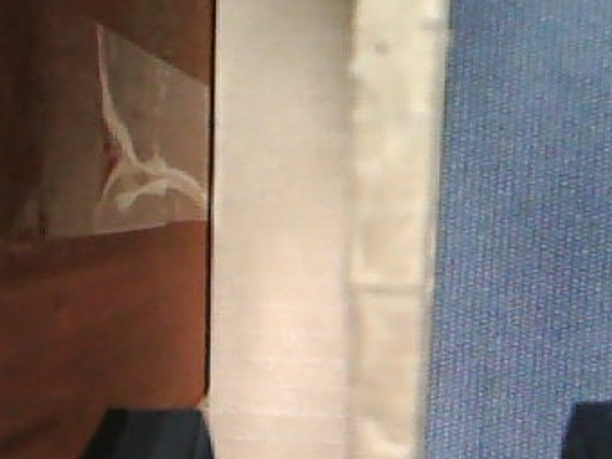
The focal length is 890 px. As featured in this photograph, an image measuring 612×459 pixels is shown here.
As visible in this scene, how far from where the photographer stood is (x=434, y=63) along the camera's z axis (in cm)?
7.1

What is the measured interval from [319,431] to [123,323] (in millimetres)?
121

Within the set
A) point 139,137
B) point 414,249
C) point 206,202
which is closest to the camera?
point 414,249

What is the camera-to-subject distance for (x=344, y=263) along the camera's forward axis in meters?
0.276

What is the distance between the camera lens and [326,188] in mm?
274

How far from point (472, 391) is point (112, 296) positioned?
0.150 m

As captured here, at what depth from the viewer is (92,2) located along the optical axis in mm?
147

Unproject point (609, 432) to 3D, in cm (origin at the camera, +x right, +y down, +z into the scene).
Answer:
(3.4, 2.3, 9.9)

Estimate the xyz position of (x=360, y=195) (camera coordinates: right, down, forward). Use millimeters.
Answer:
(4, -3, 72)

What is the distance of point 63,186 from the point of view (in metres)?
0.142

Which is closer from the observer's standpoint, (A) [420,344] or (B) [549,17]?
(A) [420,344]

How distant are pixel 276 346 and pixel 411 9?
0.696 ft

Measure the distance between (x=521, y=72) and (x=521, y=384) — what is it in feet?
0.321

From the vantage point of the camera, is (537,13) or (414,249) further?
(537,13)

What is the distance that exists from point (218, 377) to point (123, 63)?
134 millimetres

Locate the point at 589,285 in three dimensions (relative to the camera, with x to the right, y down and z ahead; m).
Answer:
(0.089, 0.018, 0.274)

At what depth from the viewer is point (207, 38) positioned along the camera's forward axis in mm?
262

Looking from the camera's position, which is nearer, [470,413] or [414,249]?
[414,249]

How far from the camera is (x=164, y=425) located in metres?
0.107

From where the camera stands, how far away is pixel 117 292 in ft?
0.543

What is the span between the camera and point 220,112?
273mm

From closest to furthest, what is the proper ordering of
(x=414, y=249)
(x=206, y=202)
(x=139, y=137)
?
(x=414, y=249) < (x=139, y=137) < (x=206, y=202)

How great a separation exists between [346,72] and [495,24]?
0.049 metres
